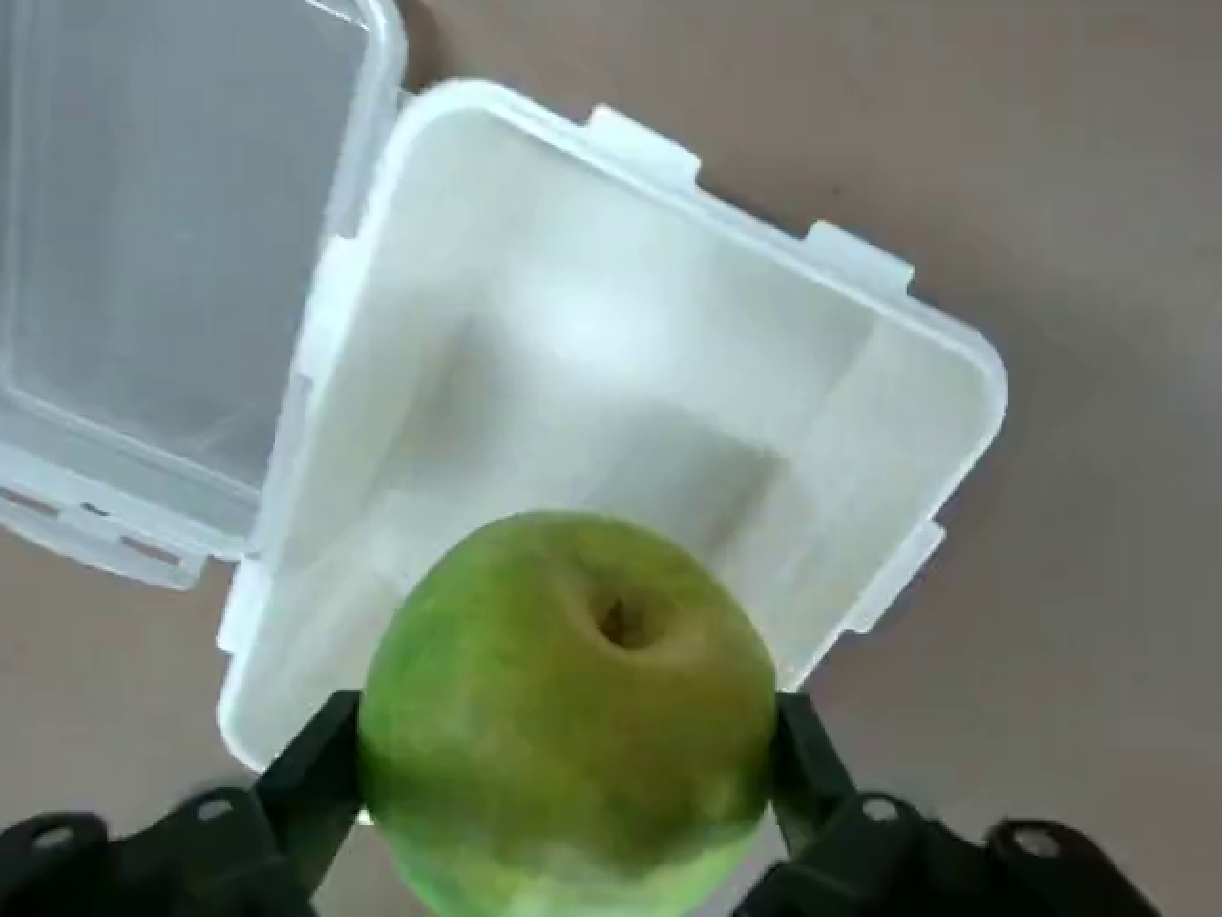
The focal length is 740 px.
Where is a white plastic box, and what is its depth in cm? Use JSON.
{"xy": [545, 323], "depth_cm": 26.7}
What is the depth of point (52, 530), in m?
0.299
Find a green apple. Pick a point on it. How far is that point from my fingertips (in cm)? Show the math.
Where the fingertips would meet: at (575, 709), depth ≈ 15.6 cm
Green apple: at (569, 707), depth ≈ 11.6 cm
Forward = object depth - fingertip depth = 11.6 - 15.6 = -4.0 cm
Right of the fingertips ≈ 0.1 cm
Down from the fingertips ≈ -1.3 cm
Total distance = √(forward² + right² + down²) = √((-4.0)² + 0.1² + (-1.3)²) = 4.2 cm
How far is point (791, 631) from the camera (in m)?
0.211
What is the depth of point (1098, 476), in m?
0.272
